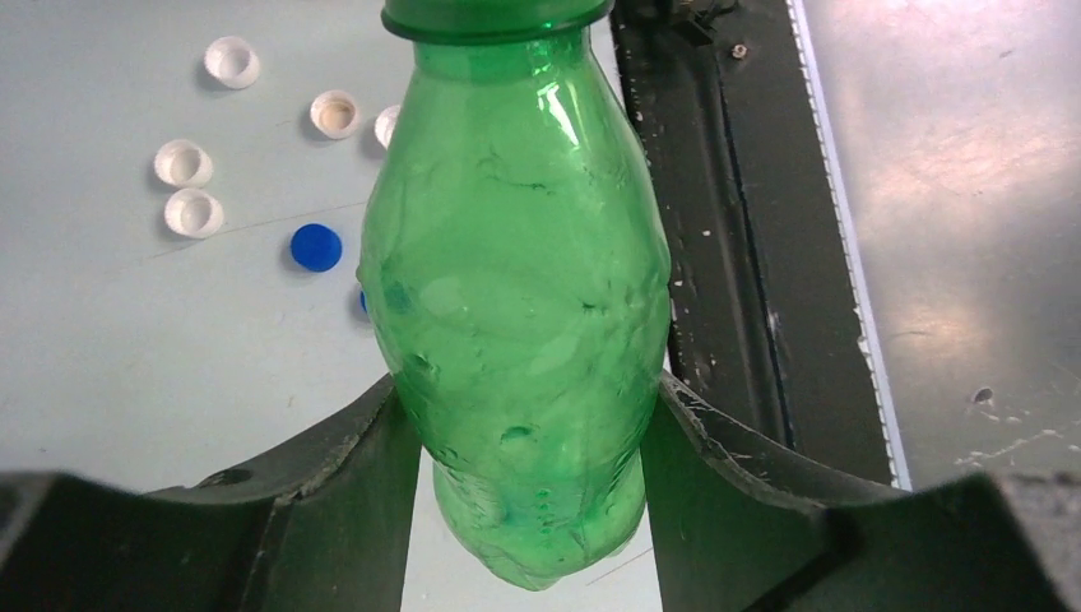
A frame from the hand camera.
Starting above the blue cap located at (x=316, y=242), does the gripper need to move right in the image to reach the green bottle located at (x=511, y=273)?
Yes.

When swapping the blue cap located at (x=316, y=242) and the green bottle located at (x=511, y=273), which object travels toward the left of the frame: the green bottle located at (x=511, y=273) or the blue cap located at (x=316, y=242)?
The green bottle.

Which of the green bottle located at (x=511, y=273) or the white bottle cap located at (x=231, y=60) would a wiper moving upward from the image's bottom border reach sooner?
The green bottle.

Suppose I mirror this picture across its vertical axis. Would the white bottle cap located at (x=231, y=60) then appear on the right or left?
Right.

